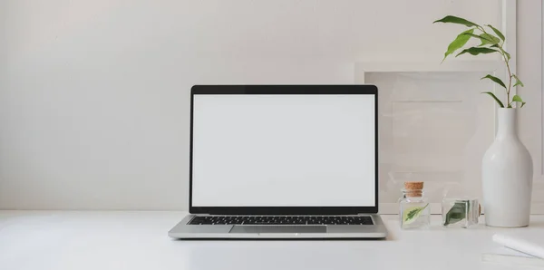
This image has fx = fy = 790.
(1) Can you estimate how wide the laptop near <283, 163> actually is?
Solution: roughly 30 cm
(2) I'd like the real length of the black laptop frame near <285, 91>, please.
Solution: roughly 31 cm
(3) How far from the camera would you say the glass bottle near <414, 207> is?
Solution: roughly 120 cm
